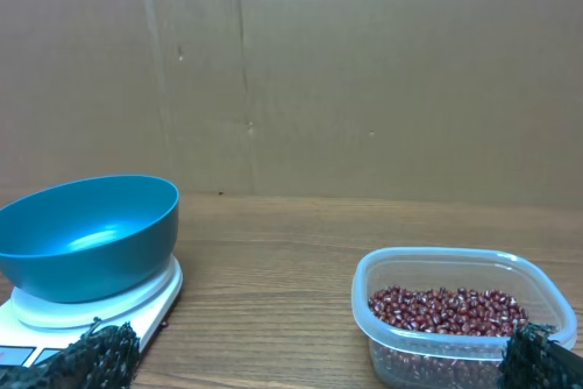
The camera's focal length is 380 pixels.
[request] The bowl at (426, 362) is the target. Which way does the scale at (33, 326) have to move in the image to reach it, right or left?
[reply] Right.
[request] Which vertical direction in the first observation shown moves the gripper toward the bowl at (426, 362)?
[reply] Down.
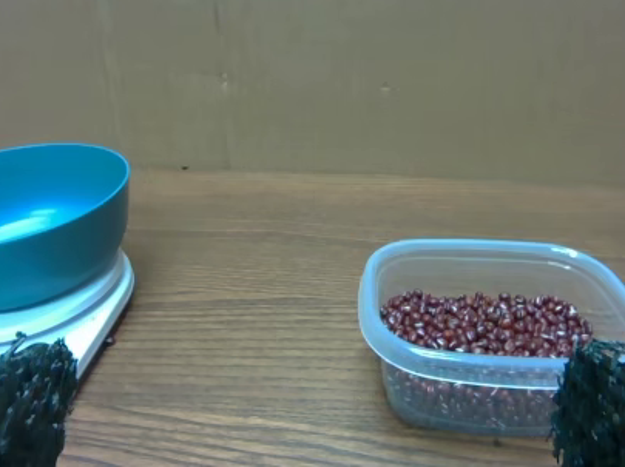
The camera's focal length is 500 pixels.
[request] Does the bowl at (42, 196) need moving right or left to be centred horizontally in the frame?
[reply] Right.
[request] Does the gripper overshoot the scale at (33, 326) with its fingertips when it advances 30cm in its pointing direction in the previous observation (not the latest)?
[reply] Yep.
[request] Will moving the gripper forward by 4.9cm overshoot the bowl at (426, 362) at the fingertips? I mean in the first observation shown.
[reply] Nope.
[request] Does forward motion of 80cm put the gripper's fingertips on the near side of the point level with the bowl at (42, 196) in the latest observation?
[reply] Nope.
